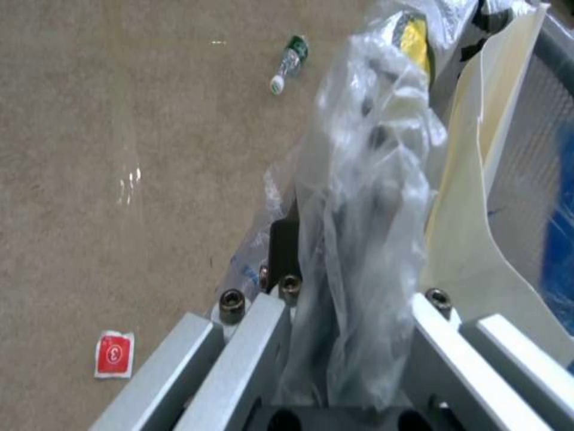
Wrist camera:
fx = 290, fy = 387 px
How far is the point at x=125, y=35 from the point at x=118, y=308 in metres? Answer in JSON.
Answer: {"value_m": 0.498}
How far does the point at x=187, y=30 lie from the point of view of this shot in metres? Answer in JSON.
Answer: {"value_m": 0.749}
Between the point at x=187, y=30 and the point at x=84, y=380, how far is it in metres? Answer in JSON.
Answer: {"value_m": 0.632}
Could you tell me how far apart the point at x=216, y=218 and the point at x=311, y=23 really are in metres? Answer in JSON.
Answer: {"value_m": 0.627}
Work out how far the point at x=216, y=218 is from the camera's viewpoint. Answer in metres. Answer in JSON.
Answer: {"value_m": 0.557}
